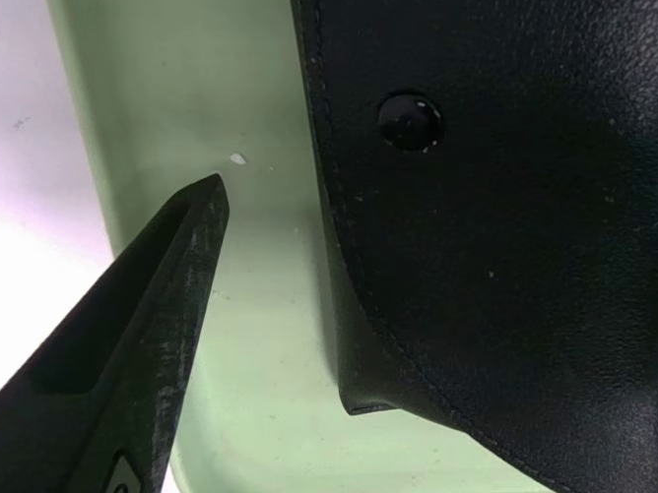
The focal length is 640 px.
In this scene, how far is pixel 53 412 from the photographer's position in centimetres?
7.6

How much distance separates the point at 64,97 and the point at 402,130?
7.4cm

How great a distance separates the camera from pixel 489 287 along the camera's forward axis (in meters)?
0.104

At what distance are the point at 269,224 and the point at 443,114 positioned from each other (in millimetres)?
58

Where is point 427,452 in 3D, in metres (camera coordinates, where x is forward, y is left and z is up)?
(0.169, -0.027, -0.055)

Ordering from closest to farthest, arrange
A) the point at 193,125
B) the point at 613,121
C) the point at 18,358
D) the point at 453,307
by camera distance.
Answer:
the point at 613,121
the point at 453,307
the point at 193,125
the point at 18,358

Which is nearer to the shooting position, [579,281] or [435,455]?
[579,281]

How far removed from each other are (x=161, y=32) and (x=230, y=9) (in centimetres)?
1.4

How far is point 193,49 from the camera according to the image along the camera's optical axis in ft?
0.398

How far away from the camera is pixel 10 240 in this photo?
149mm

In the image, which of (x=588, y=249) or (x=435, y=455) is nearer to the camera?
(x=588, y=249)

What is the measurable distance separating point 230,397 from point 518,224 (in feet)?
0.311

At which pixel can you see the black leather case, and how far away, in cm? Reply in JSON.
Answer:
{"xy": [510, 159], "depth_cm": 9.2}

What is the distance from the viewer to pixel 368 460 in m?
0.172

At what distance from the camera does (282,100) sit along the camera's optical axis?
125 mm

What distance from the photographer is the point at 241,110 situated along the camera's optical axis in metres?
0.126

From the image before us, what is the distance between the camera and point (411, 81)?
3.56 inches

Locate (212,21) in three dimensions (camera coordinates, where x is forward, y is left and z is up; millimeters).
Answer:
(119, 21, 42)
